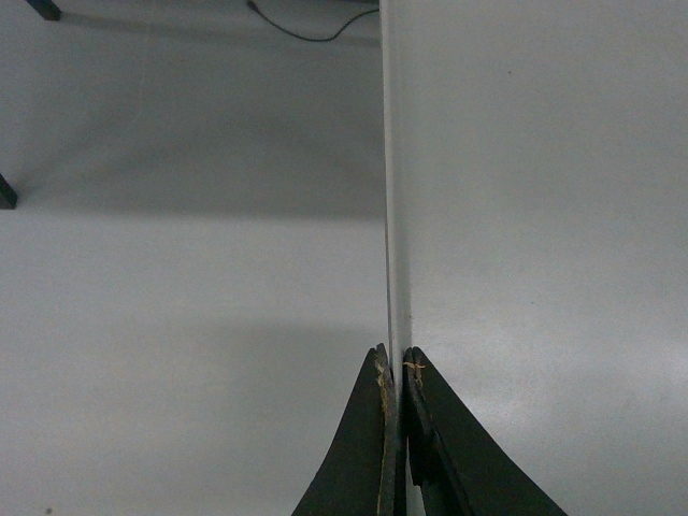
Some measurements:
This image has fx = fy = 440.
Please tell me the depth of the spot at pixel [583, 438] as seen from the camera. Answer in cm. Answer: ~10.9 cm.
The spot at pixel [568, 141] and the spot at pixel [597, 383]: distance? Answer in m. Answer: ~0.075 m.
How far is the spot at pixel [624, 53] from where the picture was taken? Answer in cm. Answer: ~15.0 cm.
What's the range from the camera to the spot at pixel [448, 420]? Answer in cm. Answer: ~7.5 cm.
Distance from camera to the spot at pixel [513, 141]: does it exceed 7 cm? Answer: Yes.
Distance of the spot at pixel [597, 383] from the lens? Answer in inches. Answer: ~4.4 in.
